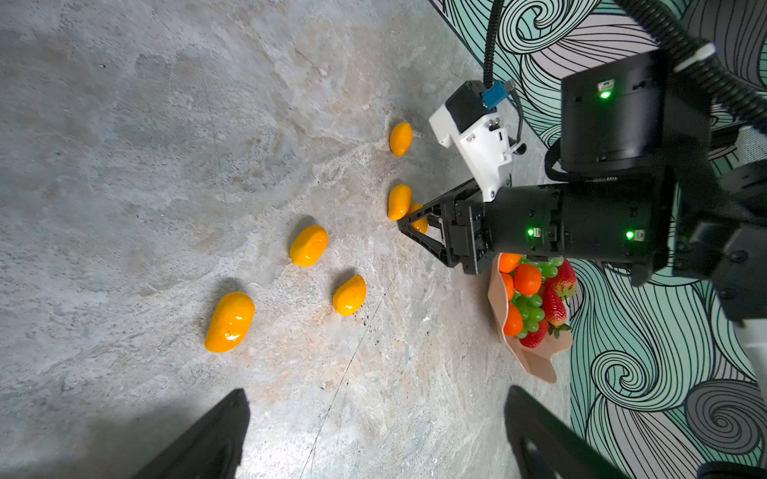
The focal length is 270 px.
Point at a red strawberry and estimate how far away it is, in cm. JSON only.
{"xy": [533, 338], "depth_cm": 41.1}
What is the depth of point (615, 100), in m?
0.154
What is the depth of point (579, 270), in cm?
71.2
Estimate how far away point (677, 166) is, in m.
0.152
